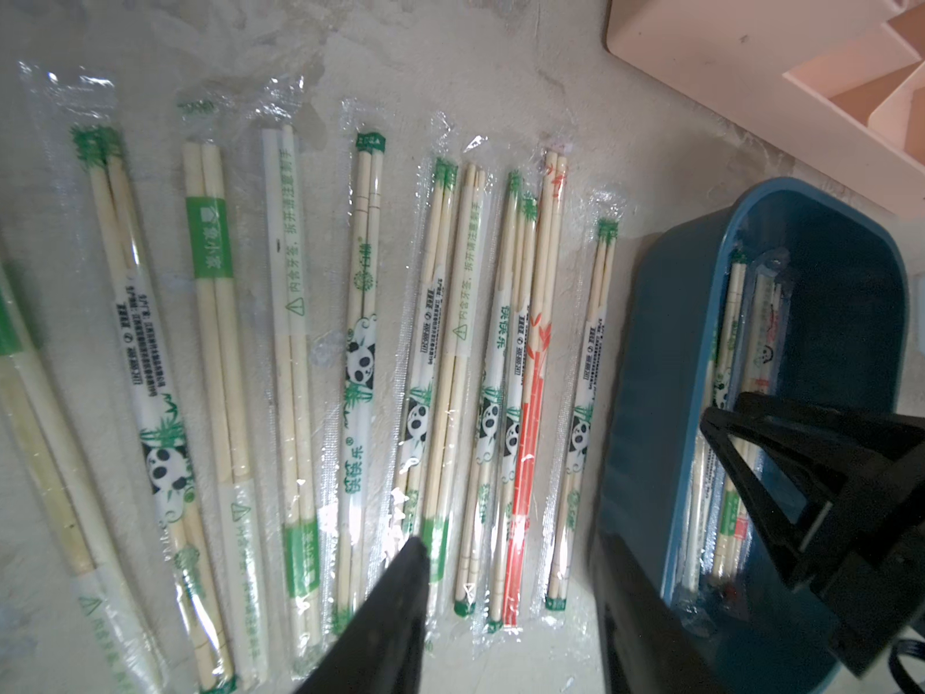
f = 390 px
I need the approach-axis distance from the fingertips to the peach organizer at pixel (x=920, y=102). 9.5 inches
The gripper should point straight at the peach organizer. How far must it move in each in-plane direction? 10.9 inches right, 4.0 inches up
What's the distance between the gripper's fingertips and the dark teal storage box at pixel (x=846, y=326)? 10.3 inches
